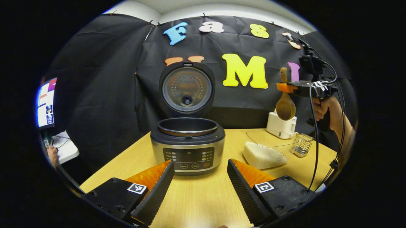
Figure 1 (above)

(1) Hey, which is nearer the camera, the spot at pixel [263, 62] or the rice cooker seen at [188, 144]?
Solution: The rice cooker seen at [188, 144] is the nearer one.
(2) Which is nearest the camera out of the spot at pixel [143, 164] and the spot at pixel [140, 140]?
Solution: The spot at pixel [143, 164] is nearer.
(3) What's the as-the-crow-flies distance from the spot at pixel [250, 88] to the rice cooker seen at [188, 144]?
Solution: Somewhere around 0.631 m.
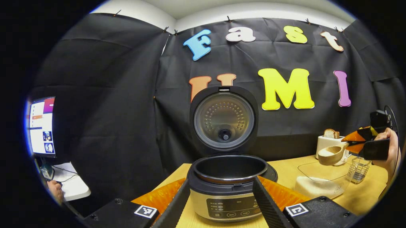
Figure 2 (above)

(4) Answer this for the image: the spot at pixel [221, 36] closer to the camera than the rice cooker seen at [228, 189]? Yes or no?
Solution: no
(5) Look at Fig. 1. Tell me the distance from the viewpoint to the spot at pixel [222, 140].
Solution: That's 0.252 m.
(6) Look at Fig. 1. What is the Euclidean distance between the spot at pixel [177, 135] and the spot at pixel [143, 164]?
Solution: Best guess: 0.199 m.
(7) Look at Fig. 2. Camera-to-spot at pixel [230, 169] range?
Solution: The camera is 0.357 m from the spot at pixel [230, 169].
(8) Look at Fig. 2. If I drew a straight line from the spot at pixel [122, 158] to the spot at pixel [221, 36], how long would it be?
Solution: They're about 1.158 m apart.
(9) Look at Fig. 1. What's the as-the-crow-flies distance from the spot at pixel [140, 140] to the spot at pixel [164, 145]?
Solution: Around 0.363 m.
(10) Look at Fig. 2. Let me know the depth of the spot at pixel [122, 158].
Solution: Maybe 0.623 m.
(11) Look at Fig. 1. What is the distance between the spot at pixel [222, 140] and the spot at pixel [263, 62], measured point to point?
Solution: ~0.723 m
